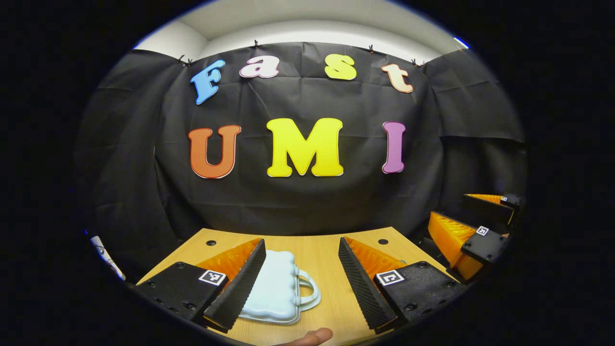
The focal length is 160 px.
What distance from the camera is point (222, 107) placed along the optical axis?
62.5cm

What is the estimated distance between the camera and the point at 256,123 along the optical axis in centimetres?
64.7

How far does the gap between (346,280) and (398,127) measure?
852 mm

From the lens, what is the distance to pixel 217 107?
62.2 centimetres

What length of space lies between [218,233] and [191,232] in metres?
0.250

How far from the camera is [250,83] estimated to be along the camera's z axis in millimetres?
622

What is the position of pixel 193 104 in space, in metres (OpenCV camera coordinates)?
(-0.636, -0.466, 0.600)

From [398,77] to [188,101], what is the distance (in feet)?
4.401

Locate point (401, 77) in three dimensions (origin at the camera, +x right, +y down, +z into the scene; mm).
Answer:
(657, -774, 686)

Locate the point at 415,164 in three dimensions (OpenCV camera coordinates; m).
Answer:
(0.618, -0.077, 0.707)

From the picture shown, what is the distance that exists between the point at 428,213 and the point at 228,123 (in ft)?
3.927

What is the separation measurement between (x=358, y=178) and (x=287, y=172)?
1.087 ft

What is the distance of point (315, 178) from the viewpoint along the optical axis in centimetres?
67.9

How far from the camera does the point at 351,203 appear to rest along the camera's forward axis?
0.714 meters

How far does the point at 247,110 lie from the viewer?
2.101 ft

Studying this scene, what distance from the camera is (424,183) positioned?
678 mm

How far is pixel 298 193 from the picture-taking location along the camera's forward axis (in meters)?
0.681

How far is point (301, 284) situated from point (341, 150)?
0.628m
